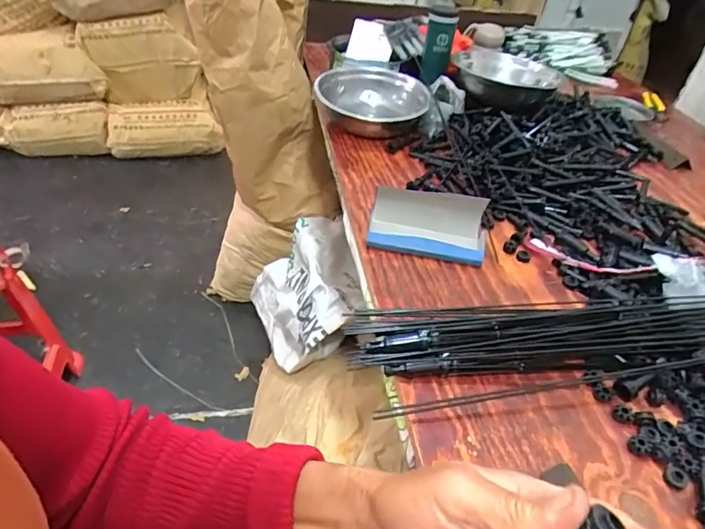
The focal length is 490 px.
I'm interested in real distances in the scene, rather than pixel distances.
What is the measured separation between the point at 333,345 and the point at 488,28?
82.5 cm

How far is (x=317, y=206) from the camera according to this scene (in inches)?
53.32

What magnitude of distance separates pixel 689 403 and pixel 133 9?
235.4cm

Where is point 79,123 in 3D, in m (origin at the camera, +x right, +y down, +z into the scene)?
(-1.310, -0.676, 2.356)

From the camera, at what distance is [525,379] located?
1.743 ft

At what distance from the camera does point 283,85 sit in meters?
1.176

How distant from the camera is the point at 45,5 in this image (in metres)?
2.120

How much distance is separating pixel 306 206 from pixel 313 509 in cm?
112.0

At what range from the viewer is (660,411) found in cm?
50.9

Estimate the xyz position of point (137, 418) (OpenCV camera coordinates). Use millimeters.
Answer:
(-154, 109, 350)

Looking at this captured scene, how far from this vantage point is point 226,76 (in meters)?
1.166

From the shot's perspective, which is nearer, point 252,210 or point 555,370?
point 555,370

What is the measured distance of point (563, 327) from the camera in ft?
1.793

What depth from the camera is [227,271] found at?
1.670 metres

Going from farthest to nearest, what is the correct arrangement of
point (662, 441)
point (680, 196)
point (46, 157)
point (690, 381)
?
1. point (46, 157)
2. point (680, 196)
3. point (690, 381)
4. point (662, 441)

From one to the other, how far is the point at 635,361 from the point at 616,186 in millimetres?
392

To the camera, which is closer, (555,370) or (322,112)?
(555,370)

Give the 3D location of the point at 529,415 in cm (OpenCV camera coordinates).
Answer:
(18.1, 15.5, 50.3)

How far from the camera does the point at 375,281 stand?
0.647 meters

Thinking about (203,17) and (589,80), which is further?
(589,80)

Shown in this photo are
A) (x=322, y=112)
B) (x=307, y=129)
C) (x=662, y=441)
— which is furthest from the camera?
(x=307, y=129)

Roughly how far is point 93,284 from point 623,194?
1636 mm

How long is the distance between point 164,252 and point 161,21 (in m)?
1.096
